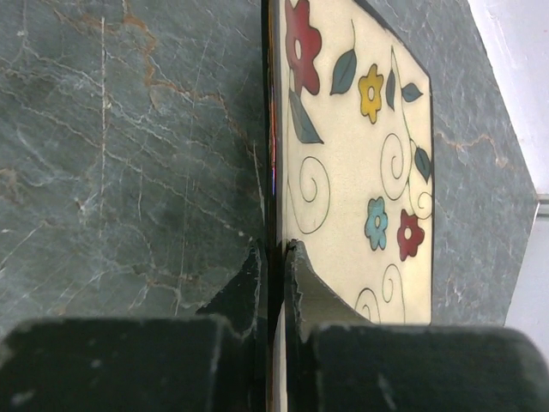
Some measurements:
Now find how far the surface at (373, 200) is from the surface at (352, 227).
(A) 0.031 m
(B) 0.125 m
(C) 0.062 m
(D) 0.252 m
A

Now find how far the surface at (129, 61) is from the surface at (148, 367).
(A) 0.160 m
(B) 0.773 m
(C) 0.352 m
A

Now find how far the surface at (38, 112) is from the surface at (484, 81).
(A) 0.408 m
(B) 0.095 m
(C) 0.196 m
(D) 0.046 m
A

How far away does the surface at (484, 81) sit from the point where this was shot?
(A) 1.259 m
(B) 0.697 m
(C) 0.386 m
(D) 0.213 m
C

From this vantage point, how far off is the surface at (352, 227)?
(A) 0.219 m
(B) 0.356 m
A

